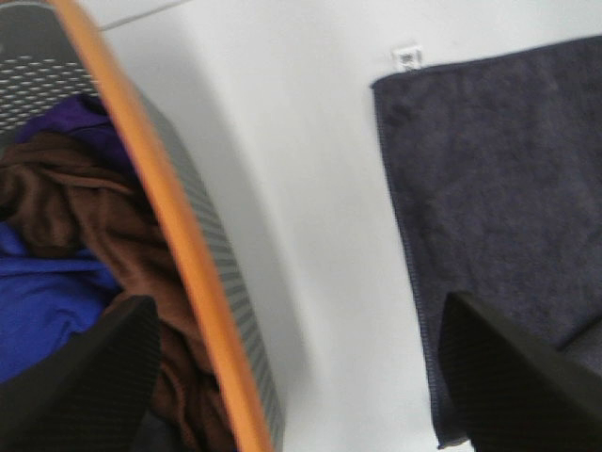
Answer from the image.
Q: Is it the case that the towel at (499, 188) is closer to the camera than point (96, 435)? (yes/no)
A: No
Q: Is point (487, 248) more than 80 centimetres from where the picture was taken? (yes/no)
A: No
